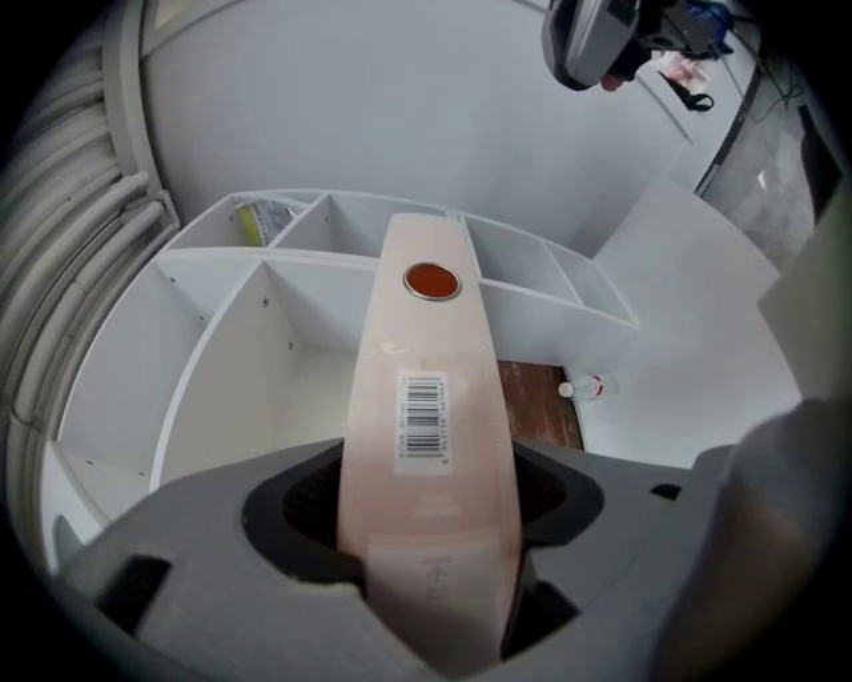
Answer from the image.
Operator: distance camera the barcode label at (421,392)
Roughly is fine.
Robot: It's 10 centimetres away.
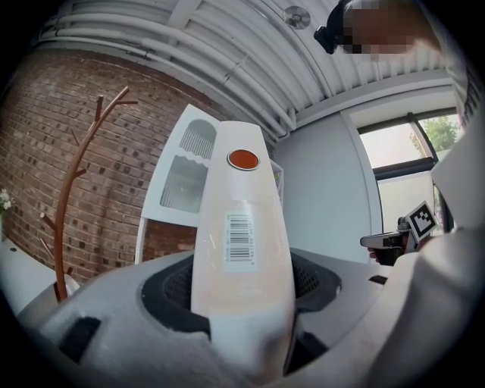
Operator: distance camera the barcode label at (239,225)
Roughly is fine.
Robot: It's 9 centimetres away.
